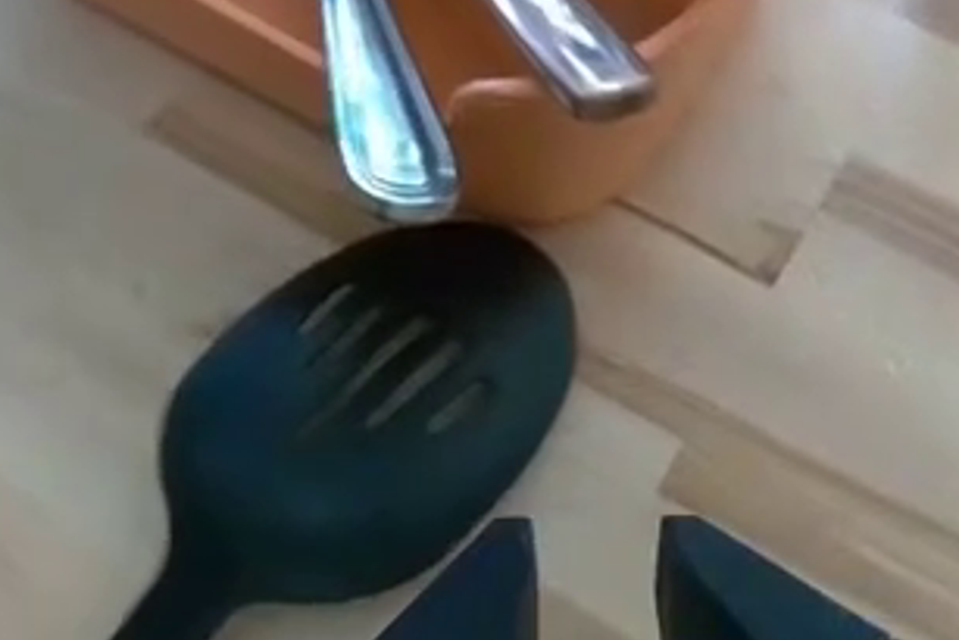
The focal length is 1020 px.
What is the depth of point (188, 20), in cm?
22.5
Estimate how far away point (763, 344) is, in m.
0.236
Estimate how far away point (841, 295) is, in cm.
24.0
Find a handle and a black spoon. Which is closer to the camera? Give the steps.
Handle: at (595, 73), depth ≈ 15.6 cm
Black spoon: at (367, 407), depth ≈ 20.4 cm
Compare the depths: 15.6 < 20.4
Answer: handle
